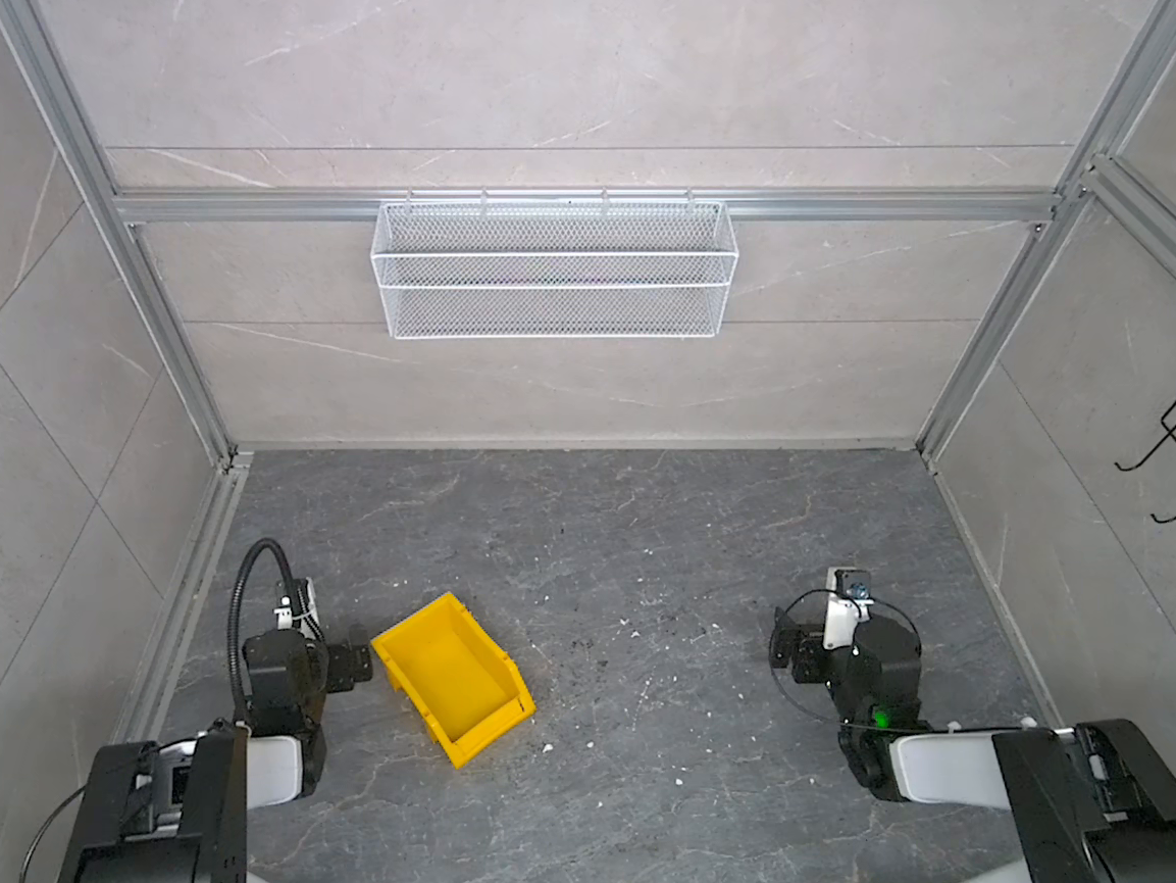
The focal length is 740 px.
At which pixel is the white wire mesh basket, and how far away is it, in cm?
(467, 278), 90.5 cm
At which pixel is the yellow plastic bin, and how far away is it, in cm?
(475, 693), 95.9 cm
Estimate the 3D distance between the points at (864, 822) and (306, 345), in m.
0.980
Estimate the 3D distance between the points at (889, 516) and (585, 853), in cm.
69.5
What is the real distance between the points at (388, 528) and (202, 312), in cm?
41.0
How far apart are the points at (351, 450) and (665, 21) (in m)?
0.763
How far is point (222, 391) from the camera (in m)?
1.189
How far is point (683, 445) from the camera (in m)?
1.253
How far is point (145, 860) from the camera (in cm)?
44.8
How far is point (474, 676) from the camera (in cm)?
96.0
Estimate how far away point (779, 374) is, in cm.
116.6
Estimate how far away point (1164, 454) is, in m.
0.801
